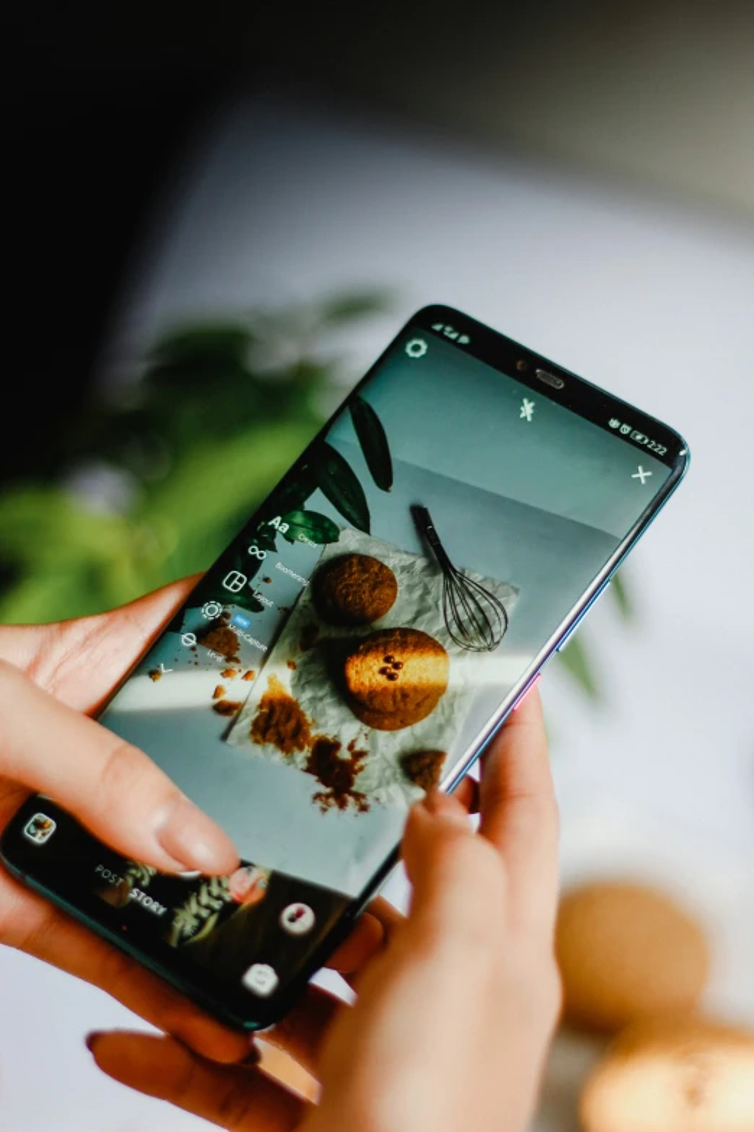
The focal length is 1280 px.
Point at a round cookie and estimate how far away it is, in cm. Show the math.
Pixel: (627, 956)
Edge pixels: (556, 938), (707, 975)
Apparent size = sqrt((707 - 556)^2 + (975 - 938)^2) = 155 px
Actual size ≈ 6.5 cm
Distance from the camera = focal length * actual size / apparent size = 1280 * 6.5 / 155 = 53.7 cm
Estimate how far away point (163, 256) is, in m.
0.722
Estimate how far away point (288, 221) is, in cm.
71.5
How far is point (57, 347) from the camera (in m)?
0.708
